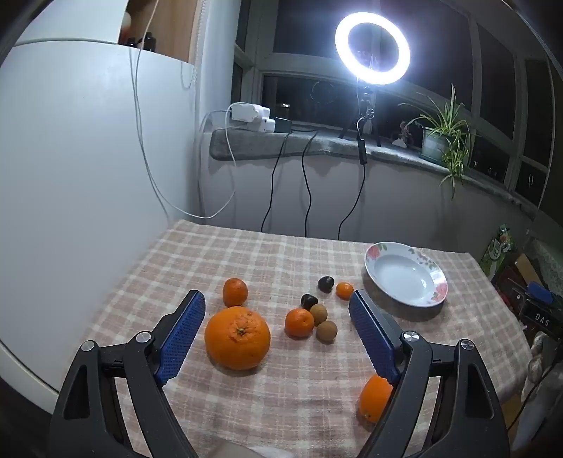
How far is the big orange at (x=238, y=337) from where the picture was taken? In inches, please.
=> 7.8 in, roughly.
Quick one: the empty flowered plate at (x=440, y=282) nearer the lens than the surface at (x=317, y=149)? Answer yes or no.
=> yes
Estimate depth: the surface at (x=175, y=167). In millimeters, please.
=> Estimated at 460 mm.
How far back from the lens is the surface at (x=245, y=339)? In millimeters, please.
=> It's about 198 mm away.
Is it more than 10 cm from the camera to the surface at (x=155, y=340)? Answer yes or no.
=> no
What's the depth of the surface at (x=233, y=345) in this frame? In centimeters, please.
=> The camera is 19.2 cm from the surface at (x=233, y=345).
